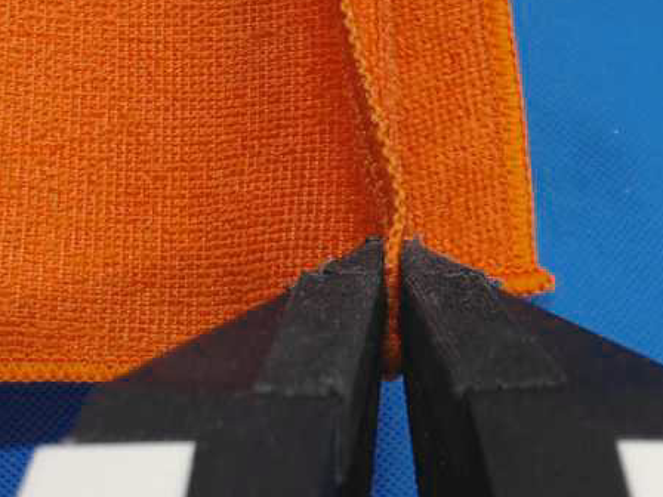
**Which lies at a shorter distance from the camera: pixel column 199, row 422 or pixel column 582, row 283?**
pixel column 199, row 422

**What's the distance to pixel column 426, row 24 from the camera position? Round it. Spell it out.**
eighteen centimetres

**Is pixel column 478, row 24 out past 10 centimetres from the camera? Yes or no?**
yes

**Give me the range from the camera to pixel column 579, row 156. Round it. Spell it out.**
twenty centimetres

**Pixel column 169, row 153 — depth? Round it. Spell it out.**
eighteen centimetres

